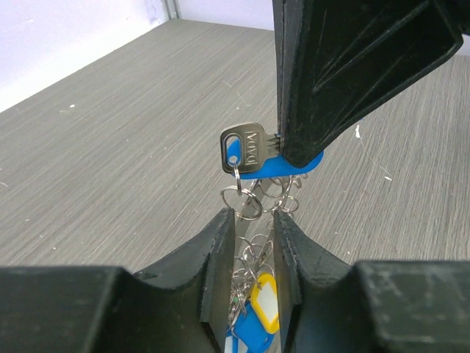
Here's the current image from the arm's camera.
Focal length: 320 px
With respect to the fingertips, the blue tag seen at (277, 168) shows up on the right side of the frame.
In camera directions, the silver key seen at (260, 143) must be moved to the blue tag seen at (277, 168) by 1 cm right, 1 cm down and 1 cm forward.
